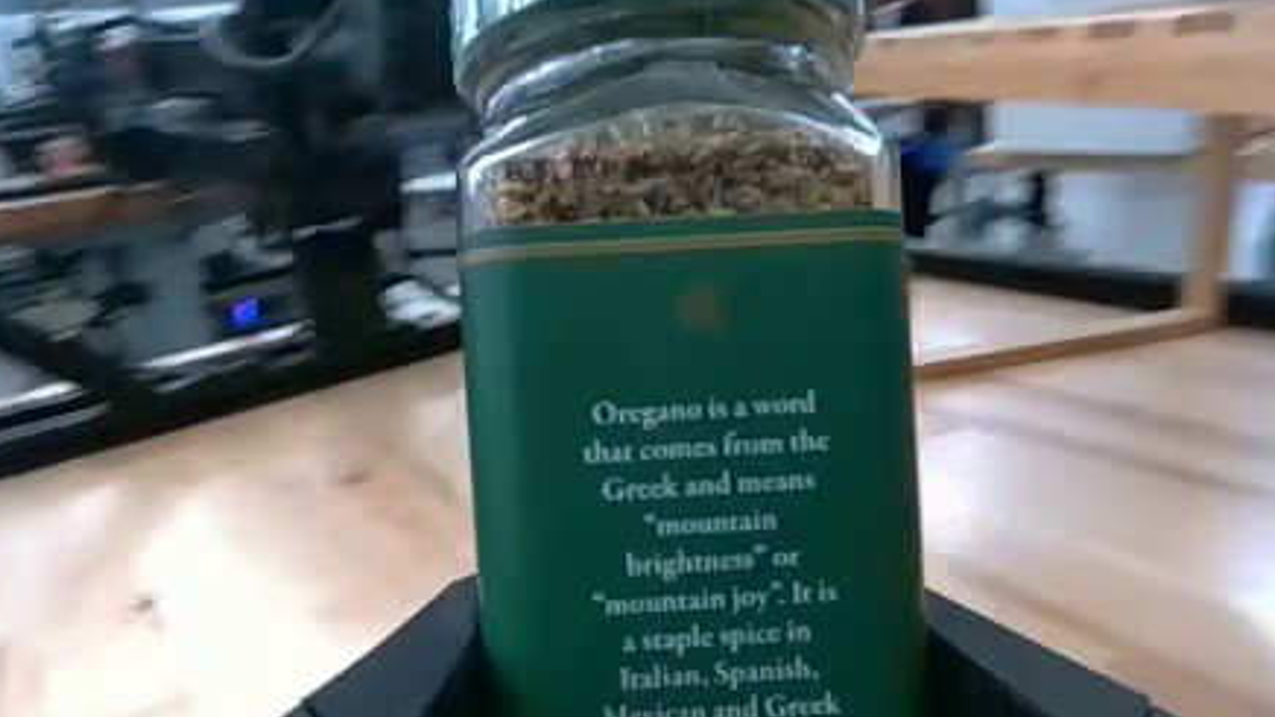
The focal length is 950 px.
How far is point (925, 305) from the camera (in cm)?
61.9
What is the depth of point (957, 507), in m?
0.365
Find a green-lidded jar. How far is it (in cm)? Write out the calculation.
Location: (694, 475)
Edges: (474, 479), (912, 457)
Size in pixels = √((912 − 474)² + (479 − 457)²) = 439 px
Physical size ≈ 4.0 cm
Distance from the camera = focal length × physical size ÷ size in pixels = 950 × 4.0 ÷ 439 = 8.7 cm
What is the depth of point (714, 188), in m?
0.087
